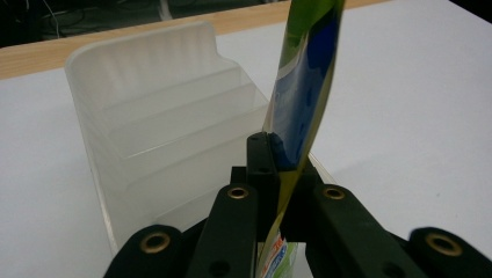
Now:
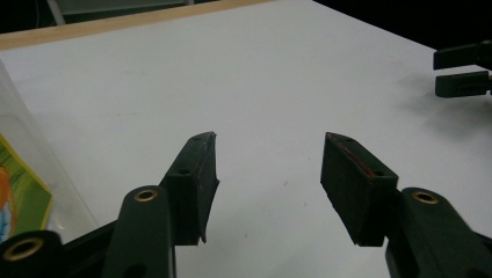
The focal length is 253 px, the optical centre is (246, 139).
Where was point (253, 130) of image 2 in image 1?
[404, 141]
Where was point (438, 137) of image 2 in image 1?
out of view
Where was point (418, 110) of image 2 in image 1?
out of view
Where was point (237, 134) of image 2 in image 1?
[391, 144]
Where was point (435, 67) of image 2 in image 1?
out of view
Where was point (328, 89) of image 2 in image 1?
[468, 110]
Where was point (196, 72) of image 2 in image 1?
[347, 77]
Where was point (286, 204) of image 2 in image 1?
[438, 210]
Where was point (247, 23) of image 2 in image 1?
[382, 25]
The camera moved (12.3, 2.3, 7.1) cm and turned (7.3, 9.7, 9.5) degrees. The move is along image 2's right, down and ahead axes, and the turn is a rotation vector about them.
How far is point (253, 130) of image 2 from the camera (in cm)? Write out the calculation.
In image 1: (404, 141)
Lens distortion: small
Corrected for the turn = (404, 141) rotated by (-7.3, -9.7, -9.5) degrees = (351, 151)
Disparity in x = 351 - 253 = 98 px
Pixels from centre = 351 - 246 = 105 px
Depth = (focal length * move right - pixels from centre * move ahead) / disparity = (253 * 12.3 - 105 * 7.1) / 98 = (3111.9 - 745.5) / 98 = 2366.4 / 98 = 24.1 cm
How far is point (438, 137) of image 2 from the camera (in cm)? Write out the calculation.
In image 1: out of view, so can't triangulate
Estimated depth ~ 25.9 cm
